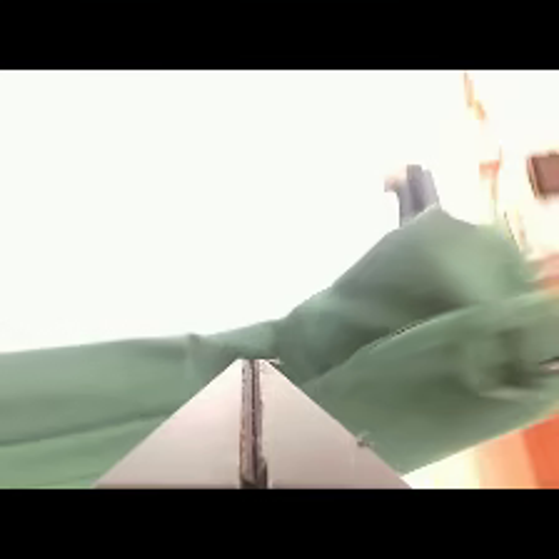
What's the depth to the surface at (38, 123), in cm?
41.4 cm.
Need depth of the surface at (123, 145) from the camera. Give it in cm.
48.2 cm.
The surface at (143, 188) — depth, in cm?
49.3 cm.
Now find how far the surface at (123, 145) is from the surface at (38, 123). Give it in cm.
8.1 cm.
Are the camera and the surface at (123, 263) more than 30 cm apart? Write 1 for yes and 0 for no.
1
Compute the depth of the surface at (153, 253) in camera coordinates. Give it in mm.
491 mm.
